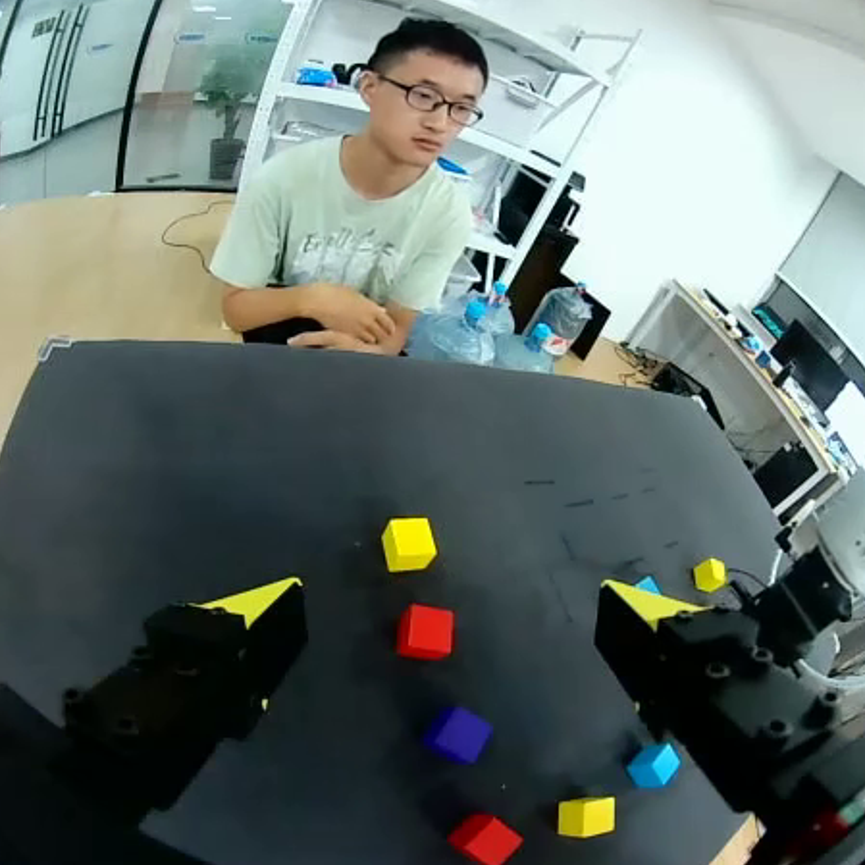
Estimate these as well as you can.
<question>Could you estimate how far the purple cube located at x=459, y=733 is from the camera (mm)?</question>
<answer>202 millimeters</answer>
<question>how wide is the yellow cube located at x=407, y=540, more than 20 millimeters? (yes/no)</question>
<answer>yes</answer>
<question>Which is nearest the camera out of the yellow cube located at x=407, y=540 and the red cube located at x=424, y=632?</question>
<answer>the red cube</answer>
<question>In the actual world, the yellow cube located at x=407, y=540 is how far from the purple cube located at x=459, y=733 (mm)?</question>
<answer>141 millimeters</answer>
